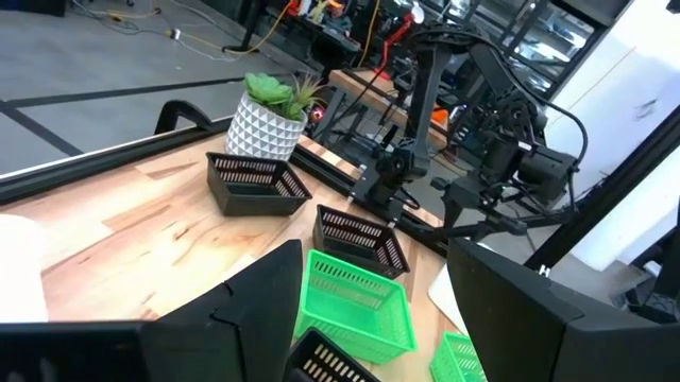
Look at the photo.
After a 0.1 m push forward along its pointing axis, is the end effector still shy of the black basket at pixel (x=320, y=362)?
yes
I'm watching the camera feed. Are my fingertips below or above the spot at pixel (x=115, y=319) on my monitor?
above
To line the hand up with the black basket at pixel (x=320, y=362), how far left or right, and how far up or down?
left by 0.036 m; down by 0.242 m
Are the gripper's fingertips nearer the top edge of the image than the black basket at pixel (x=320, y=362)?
yes
